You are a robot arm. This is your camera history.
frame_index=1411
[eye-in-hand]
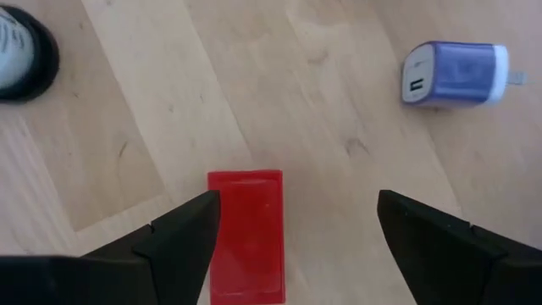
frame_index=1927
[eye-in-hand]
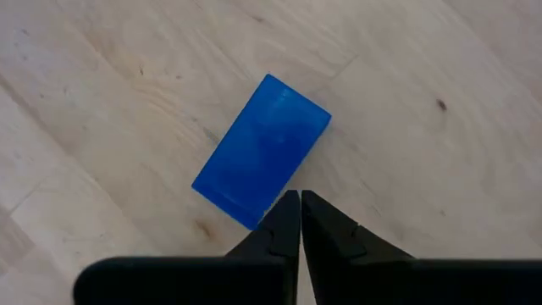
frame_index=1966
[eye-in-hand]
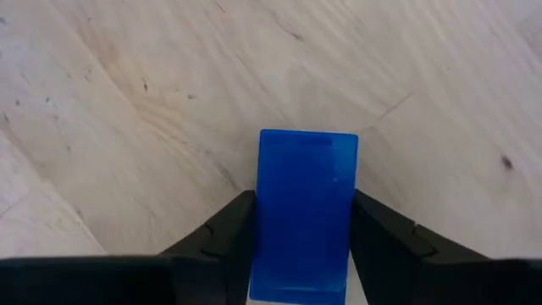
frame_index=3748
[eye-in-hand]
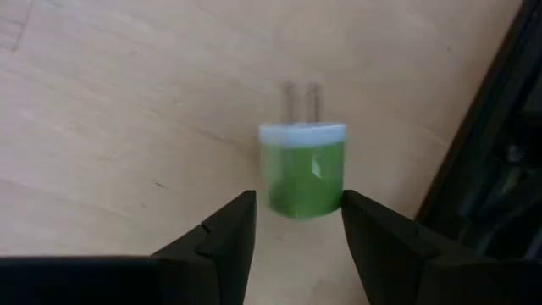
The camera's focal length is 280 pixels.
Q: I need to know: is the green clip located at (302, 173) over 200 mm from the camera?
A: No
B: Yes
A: A
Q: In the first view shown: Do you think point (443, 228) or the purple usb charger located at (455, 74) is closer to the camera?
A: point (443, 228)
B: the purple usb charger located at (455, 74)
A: A
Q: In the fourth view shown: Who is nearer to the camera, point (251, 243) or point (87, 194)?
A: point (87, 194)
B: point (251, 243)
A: B
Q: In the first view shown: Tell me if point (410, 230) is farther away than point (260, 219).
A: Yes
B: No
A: B
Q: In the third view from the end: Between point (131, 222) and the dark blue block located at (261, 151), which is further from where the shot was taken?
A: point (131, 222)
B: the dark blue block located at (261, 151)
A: A
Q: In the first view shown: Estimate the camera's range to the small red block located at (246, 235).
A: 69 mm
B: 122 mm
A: B
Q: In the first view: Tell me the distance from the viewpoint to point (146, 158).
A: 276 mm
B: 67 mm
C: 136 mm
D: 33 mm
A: C
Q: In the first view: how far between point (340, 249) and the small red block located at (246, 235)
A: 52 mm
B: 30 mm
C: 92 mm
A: A
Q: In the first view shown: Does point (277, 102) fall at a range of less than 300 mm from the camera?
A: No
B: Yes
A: B
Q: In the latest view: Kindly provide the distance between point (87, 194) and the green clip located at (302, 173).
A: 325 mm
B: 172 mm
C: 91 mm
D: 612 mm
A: C
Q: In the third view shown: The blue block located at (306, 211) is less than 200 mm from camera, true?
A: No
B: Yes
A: B
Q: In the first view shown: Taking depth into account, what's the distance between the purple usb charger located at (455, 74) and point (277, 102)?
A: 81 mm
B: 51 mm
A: A
